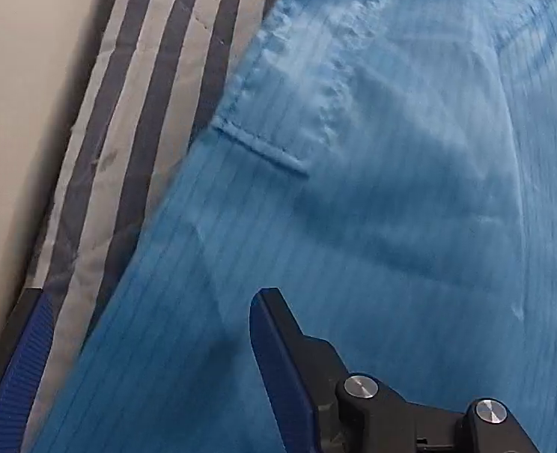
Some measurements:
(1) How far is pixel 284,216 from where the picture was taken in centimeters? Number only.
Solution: 15
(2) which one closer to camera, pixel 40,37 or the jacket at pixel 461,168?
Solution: jacket at pixel 461,168
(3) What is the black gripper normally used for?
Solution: Grasping and holding objects
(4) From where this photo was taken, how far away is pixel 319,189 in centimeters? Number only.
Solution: 15
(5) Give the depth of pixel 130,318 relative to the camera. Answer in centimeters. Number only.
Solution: 15
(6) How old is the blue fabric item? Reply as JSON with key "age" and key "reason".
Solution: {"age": null, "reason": "The photo can't show how old it is."}
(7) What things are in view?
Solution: Blue striped garment or cloth, grey striped fabric, pale surface, black gripper fingers
